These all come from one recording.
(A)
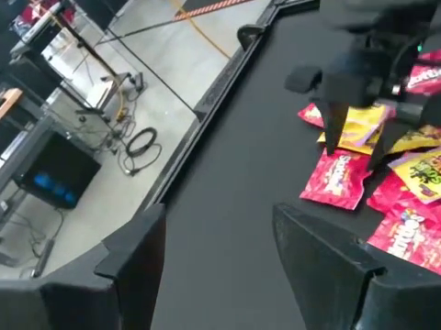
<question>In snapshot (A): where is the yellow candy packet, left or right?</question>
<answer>right</answer>
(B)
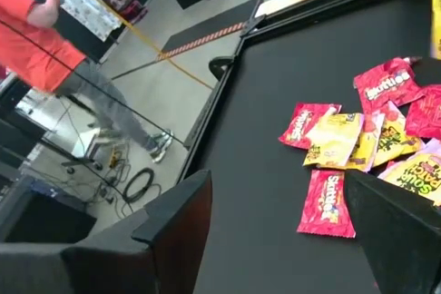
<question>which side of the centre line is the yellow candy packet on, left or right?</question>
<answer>right</answer>
